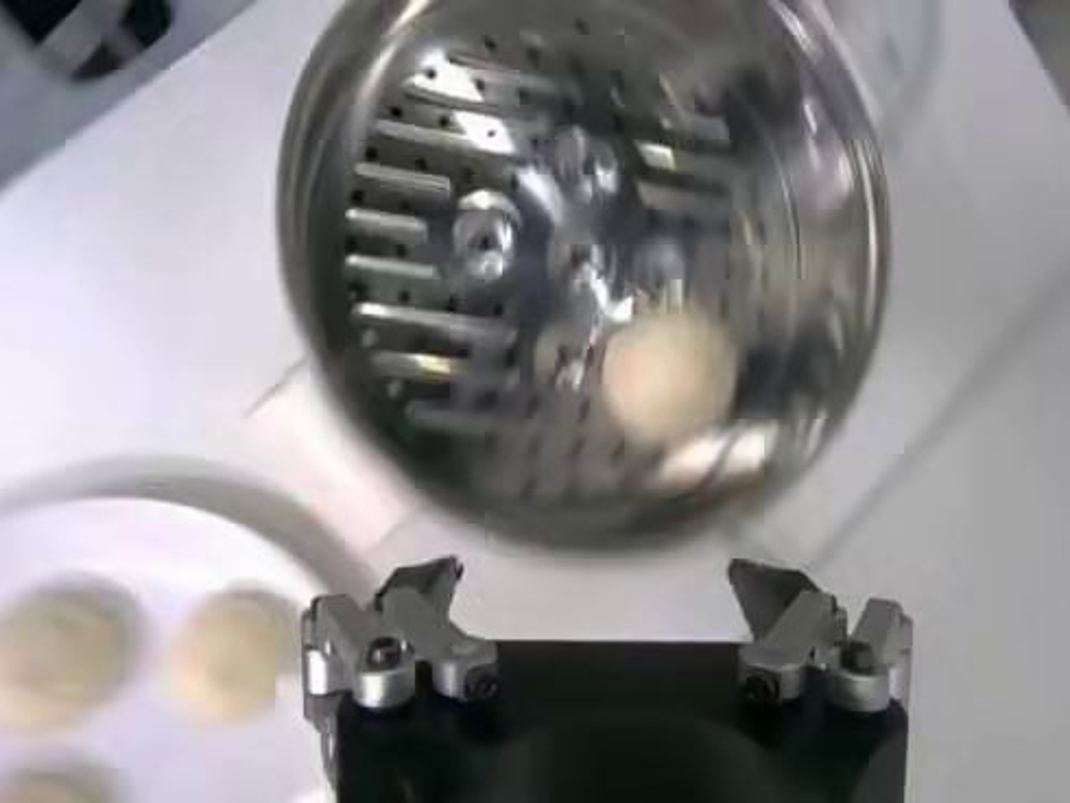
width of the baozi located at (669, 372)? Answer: The baozi located at (669, 372): about 7.9 centimetres.
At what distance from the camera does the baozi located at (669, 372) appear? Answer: Depth: 40.5 centimetres.
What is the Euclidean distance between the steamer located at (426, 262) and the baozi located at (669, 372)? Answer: About 14.7 centimetres.
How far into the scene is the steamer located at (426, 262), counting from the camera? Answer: 38.4 centimetres.
